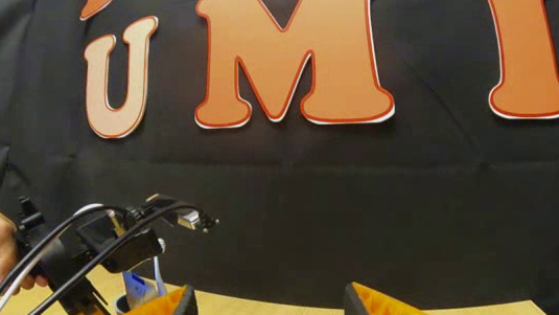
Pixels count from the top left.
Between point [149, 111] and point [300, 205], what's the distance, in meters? 0.387 m
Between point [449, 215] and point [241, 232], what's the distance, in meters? 0.359 m
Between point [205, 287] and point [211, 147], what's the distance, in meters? 0.337 m
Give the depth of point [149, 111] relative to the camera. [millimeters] 667 mm
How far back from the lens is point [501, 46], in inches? 15.0 in
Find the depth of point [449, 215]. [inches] 17.7 in
